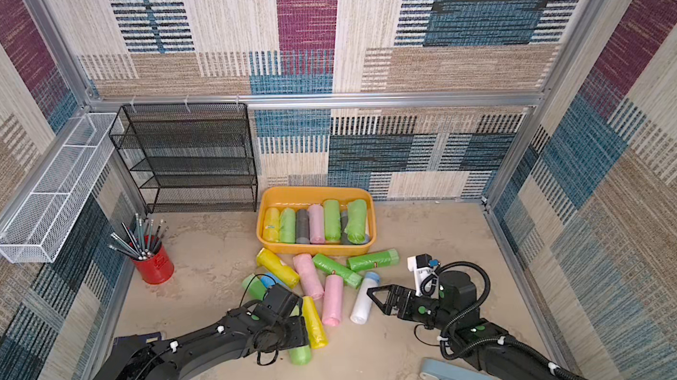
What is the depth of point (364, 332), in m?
0.94
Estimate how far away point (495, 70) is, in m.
0.92
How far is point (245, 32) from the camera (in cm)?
83.4
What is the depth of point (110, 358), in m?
0.47
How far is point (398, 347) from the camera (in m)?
0.91
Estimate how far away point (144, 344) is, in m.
0.48
